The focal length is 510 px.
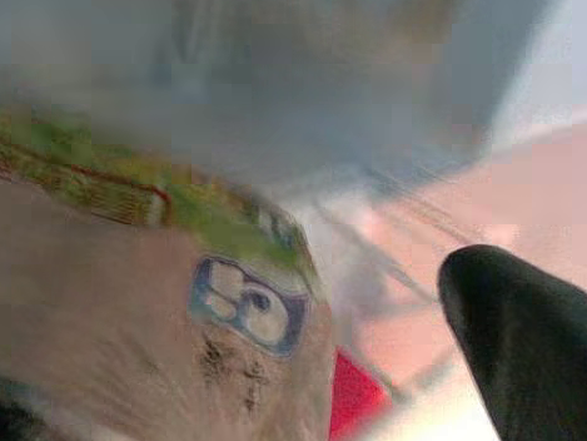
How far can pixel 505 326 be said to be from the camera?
8.3cm

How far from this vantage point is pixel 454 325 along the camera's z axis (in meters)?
0.096

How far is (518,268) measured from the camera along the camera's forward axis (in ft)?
0.286

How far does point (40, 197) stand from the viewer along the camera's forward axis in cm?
8.1

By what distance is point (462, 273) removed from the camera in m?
0.097

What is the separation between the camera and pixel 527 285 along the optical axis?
0.082 m

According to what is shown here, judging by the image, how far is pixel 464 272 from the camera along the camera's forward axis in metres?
0.096

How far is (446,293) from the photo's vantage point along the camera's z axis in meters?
0.100

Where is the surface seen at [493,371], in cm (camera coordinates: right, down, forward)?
(3.2, 2.4, 8.4)

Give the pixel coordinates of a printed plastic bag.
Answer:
[140, 318]
